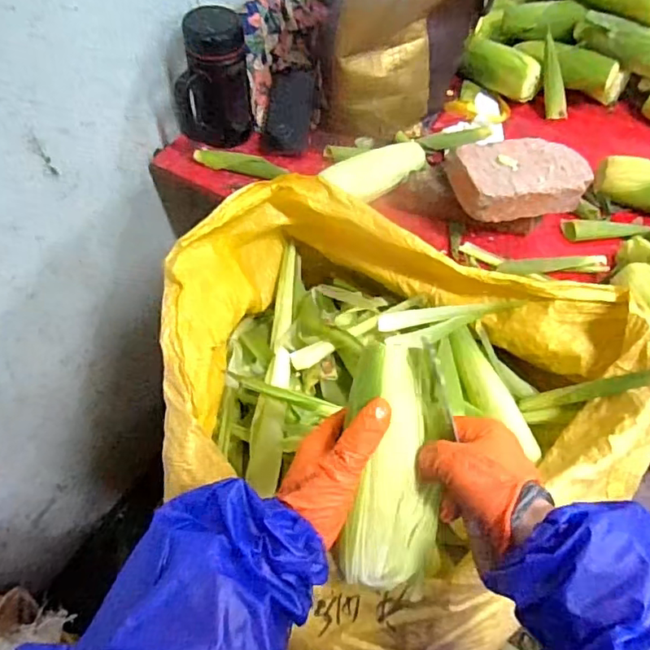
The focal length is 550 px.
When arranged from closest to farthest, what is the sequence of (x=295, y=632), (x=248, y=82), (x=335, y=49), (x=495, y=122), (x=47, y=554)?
(x=295, y=632) < (x=335, y=49) < (x=248, y=82) < (x=495, y=122) < (x=47, y=554)

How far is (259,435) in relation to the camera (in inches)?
25.95

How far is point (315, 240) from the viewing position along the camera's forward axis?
79.2 cm

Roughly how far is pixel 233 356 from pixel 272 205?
209mm

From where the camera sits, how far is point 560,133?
0.953 m

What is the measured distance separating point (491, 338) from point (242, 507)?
17.78 inches

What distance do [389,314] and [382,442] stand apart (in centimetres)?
31.8

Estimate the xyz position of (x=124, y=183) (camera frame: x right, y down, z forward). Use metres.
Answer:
(-0.309, -0.218, 0.850)

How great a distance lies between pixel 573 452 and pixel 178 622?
0.466 m

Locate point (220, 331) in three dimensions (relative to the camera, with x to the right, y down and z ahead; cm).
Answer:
(-12.0, 0.7, 63.3)

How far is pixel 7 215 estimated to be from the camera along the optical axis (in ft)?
2.319

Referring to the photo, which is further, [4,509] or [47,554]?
[47,554]

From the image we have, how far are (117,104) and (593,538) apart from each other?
774 millimetres

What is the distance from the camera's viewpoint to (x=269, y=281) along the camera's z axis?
2.616ft

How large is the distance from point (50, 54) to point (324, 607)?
69.0 centimetres

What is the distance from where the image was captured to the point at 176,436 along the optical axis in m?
0.468

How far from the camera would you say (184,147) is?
865mm

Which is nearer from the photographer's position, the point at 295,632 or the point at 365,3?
the point at 295,632

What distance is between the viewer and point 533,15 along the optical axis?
0.940 metres

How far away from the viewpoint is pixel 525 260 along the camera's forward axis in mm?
756

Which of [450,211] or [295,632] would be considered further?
[450,211]

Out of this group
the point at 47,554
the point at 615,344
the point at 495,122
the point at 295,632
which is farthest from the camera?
the point at 47,554

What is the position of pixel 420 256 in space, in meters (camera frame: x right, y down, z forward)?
(0.121, -0.086, 0.692)
